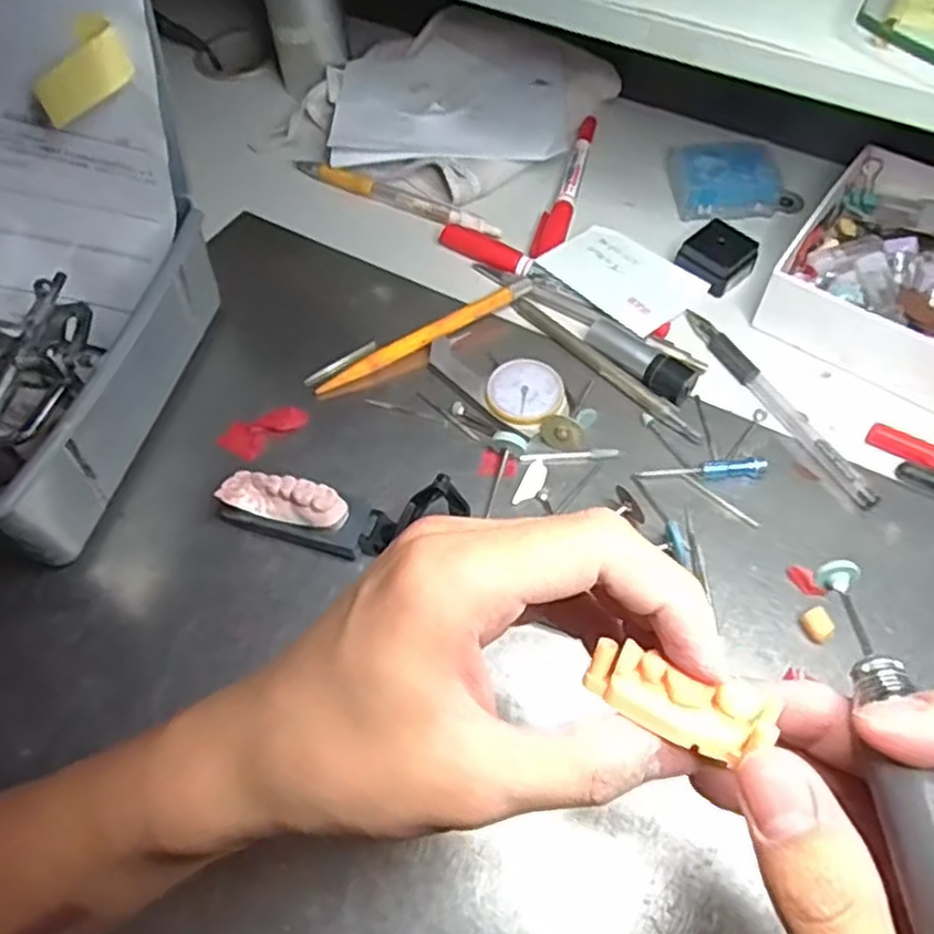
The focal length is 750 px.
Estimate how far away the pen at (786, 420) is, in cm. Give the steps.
Edges: (686, 312), (875, 506)
Physical span across the line of sight ≈ 13.3 cm
Apparent span = √((875 − 686)² + (506 − 312)²) = 271 px
Distance from the camera = focal length × physical span / apparent span = 750 × 13.3 / 271 = 36.8 cm
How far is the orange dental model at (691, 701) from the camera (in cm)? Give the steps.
Edges: (587, 668), (776, 740)
Physical span across the line of sight ≈ 5.0 cm
Apparent span = √((776 − 587)² + (740 − 668)²) = 202 px
Distance from the camera = focal length × physical span / apparent span = 750 × 5.0 / 202 = 18.6 cm
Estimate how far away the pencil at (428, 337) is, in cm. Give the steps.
Edges: (314, 392), (531, 284)
Physical span across the line of sight ≈ 12.7 cm
Apparent span = √((531 − 314)² + (392 − 284)²) = 242 px
Distance from the camera = focal length × physical span / apparent span = 750 × 12.7 / 242 = 39.4 cm
